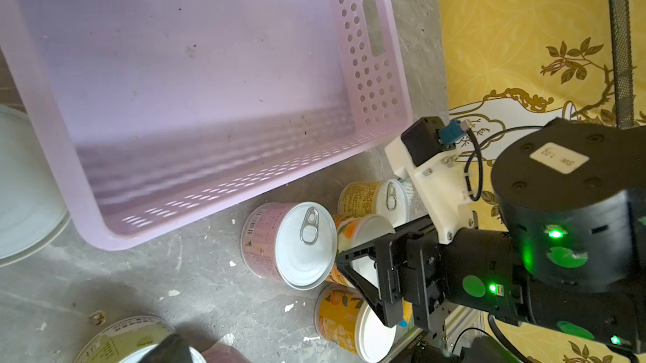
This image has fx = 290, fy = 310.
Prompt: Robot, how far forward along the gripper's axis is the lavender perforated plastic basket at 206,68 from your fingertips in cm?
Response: About 23.0cm

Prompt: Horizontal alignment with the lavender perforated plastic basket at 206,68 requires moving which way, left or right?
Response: Left

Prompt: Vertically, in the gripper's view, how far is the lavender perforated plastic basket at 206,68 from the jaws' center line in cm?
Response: 5.6cm up

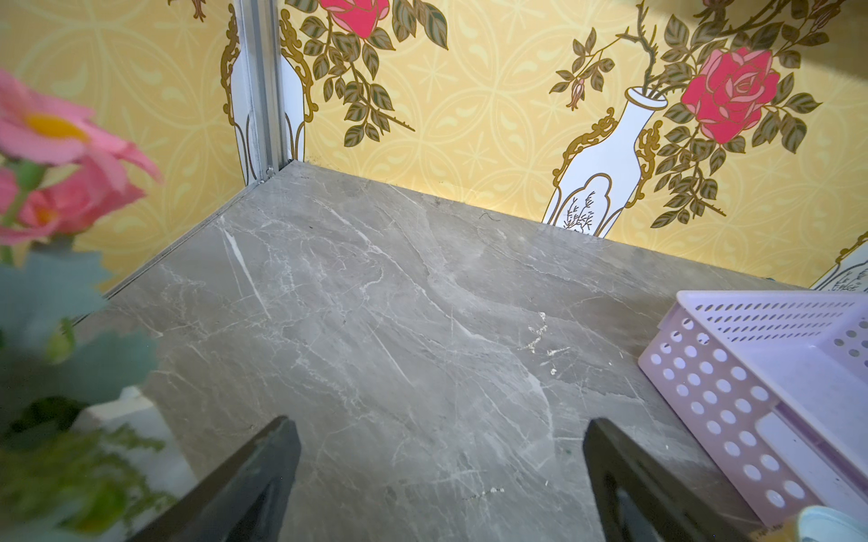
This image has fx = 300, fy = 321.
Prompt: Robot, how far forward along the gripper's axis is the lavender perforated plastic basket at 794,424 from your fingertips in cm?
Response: About 6.9cm

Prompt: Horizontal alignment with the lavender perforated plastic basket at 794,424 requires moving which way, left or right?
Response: Right

